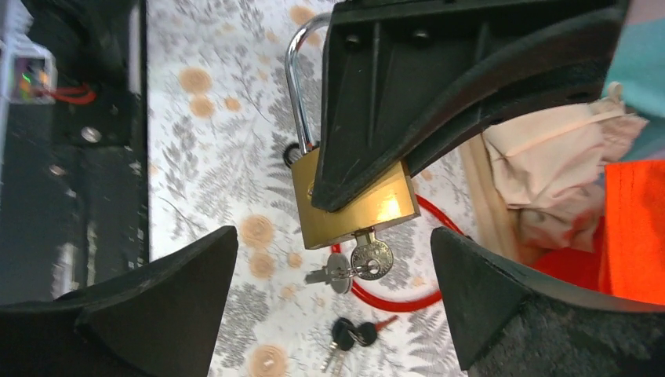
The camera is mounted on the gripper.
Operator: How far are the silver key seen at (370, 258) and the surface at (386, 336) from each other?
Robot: Roughly 12.3 inches.
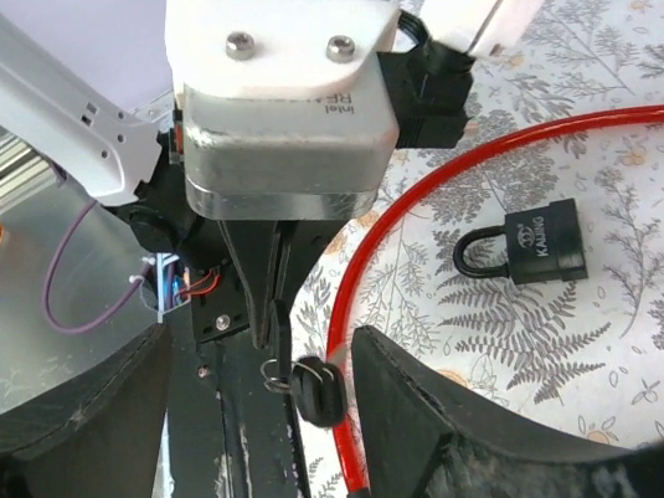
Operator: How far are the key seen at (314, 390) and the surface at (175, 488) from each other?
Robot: Roughly 11.5 inches.
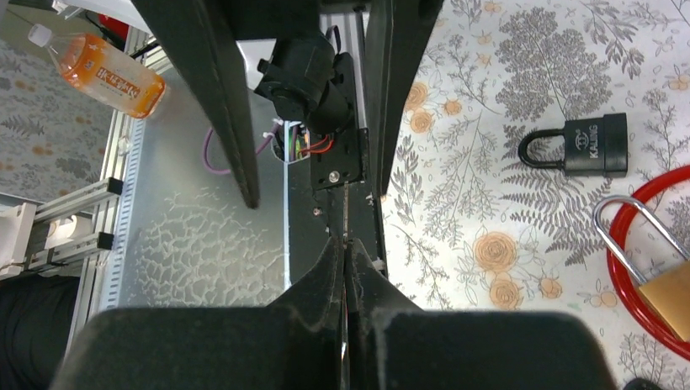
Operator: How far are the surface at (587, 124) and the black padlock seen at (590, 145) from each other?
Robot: Roughly 0.9 inches.
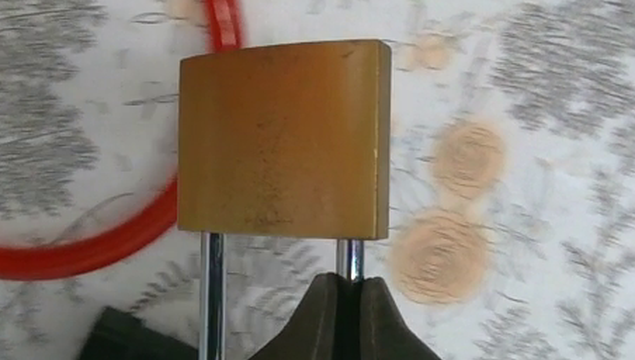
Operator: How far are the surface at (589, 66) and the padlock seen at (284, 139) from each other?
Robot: Roughly 5.5 inches.
